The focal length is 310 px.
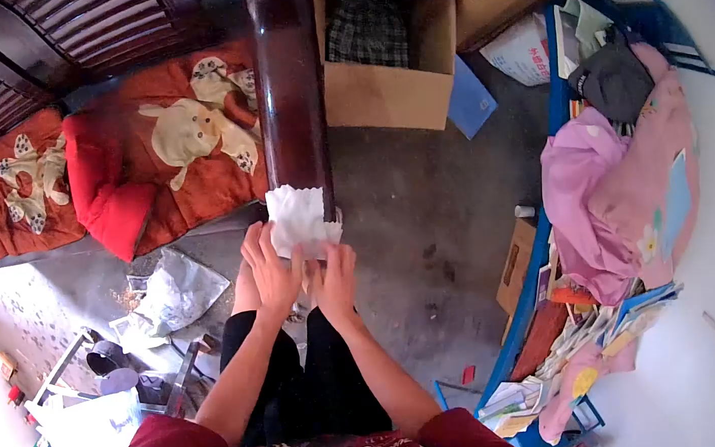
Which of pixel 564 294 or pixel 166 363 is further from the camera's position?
pixel 166 363

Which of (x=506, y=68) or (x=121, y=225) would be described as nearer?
(x=121, y=225)

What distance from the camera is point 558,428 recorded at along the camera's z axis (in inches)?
31.31

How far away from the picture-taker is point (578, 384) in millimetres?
768

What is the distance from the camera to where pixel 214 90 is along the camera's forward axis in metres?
0.61

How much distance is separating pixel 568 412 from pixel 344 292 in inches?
40.39

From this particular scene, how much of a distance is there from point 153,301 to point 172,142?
28.09 inches

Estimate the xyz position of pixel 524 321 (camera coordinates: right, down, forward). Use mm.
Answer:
(563, 307, 879)

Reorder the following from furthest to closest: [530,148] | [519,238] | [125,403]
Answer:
[519,238] > [530,148] > [125,403]

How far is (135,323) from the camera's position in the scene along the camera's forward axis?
98.8 cm

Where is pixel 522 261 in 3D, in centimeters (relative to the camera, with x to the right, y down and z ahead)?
(76.9, 16.2, 128.1)

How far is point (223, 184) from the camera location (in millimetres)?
666

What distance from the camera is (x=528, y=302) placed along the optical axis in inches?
33.49

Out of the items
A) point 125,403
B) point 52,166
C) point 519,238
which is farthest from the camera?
point 519,238

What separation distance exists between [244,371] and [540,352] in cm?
103.3

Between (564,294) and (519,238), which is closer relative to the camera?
(564,294)

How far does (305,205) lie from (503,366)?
35.89 inches

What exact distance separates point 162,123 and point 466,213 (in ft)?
3.67

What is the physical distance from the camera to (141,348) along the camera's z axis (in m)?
1.12

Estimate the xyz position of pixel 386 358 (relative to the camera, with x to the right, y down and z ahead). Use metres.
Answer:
(0.053, 0.221, 0.478)

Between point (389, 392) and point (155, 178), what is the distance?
67.3 cm

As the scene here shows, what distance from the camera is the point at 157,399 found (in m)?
1.08

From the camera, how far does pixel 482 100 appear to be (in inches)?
41.06
